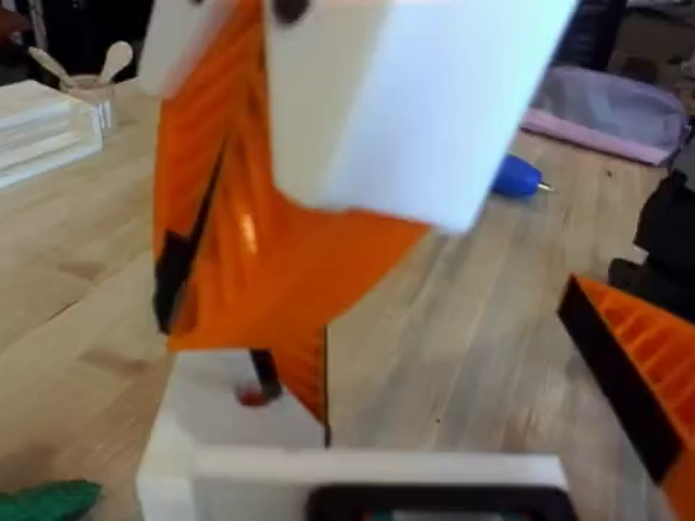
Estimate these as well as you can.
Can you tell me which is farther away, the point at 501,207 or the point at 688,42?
point at 688,42

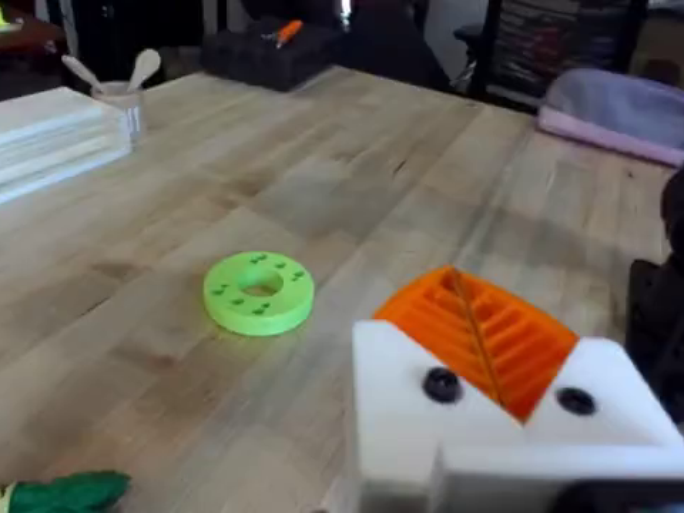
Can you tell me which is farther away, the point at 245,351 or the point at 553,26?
point at 553,26

